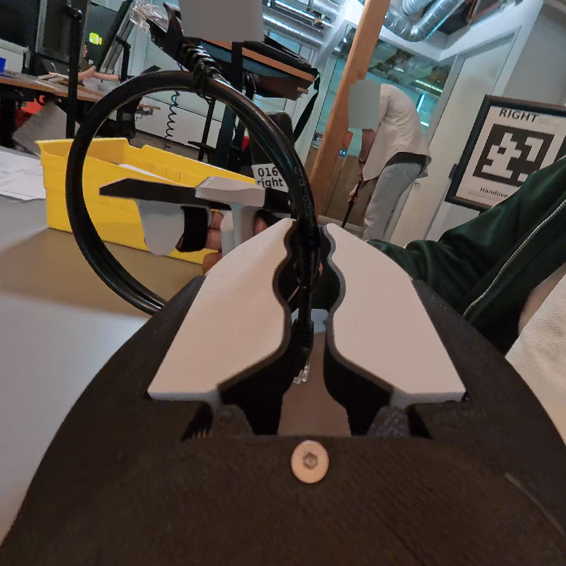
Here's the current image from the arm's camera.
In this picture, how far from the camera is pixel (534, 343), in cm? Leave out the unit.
25.6
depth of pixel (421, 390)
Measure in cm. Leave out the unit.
6.5
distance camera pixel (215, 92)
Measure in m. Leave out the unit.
0.119
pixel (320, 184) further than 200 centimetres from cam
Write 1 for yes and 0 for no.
1
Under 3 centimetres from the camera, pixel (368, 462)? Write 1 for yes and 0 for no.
0
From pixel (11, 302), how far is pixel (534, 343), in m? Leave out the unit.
0.436
